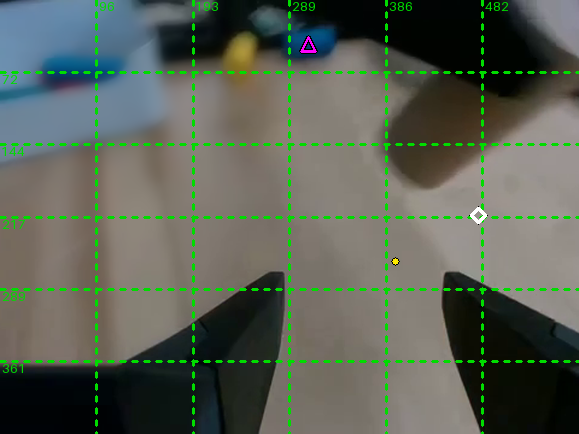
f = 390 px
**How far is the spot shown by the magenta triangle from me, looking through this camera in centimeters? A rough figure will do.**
49

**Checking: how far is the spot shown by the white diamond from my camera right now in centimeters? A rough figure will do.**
32

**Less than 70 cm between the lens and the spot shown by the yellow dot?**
yes

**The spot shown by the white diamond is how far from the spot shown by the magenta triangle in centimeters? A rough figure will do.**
31

